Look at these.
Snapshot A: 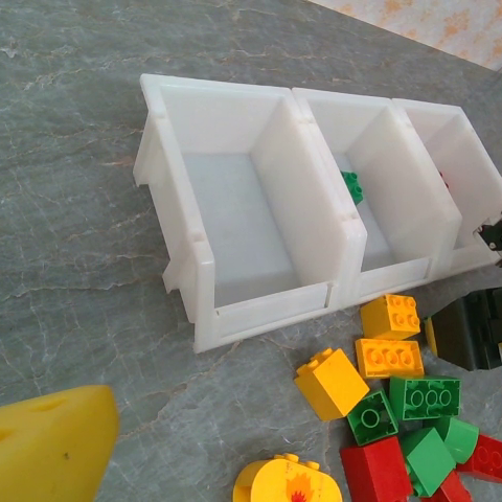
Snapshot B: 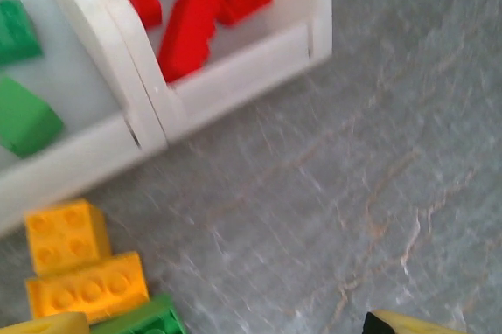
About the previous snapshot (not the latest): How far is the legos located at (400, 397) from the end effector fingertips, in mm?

About 248 millimetres straight-line.

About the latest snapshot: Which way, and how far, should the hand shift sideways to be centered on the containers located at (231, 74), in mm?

Around 4 millimetres to the right.

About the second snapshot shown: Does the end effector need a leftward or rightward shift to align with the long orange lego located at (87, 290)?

It's left for the long orange lego located at (87, 290).

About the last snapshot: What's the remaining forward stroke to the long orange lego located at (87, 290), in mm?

I'd say 85 millimetres.

